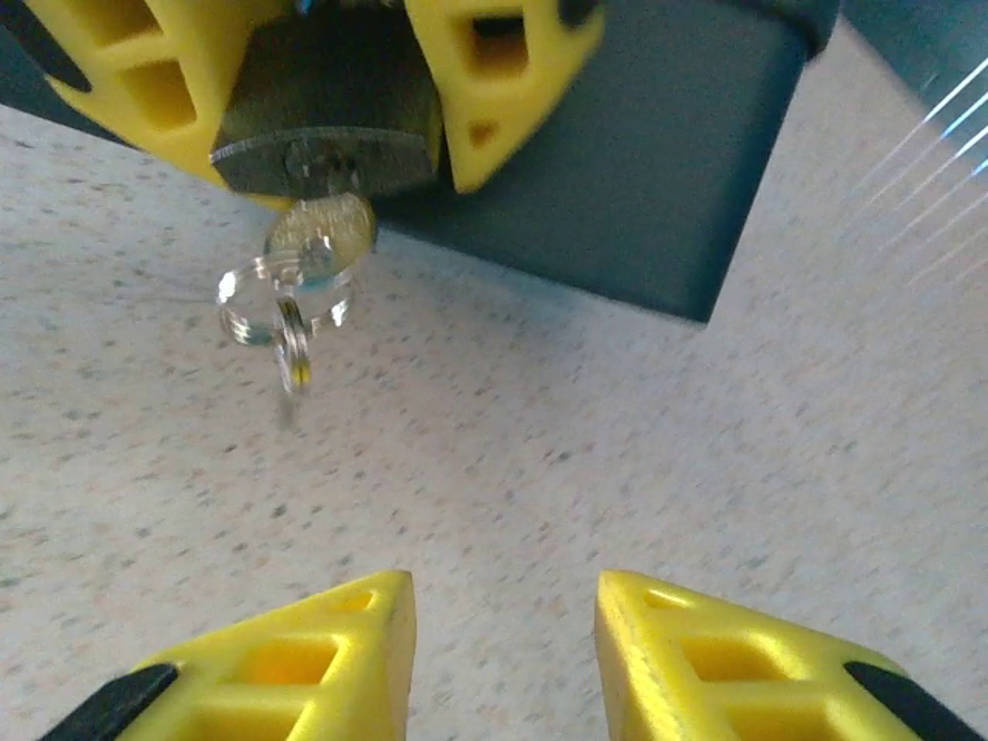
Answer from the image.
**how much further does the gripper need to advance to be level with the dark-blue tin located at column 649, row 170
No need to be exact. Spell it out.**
Five centimetres

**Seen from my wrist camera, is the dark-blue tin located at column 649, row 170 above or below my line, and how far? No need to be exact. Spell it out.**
Six centimetres up

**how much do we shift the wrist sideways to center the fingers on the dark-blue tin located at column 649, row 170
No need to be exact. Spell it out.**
Three centimetres right

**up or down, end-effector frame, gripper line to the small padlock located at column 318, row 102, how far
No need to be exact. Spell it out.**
Seven centimetres up

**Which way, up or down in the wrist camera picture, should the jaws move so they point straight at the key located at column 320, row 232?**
Up

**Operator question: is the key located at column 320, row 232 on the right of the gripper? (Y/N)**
N

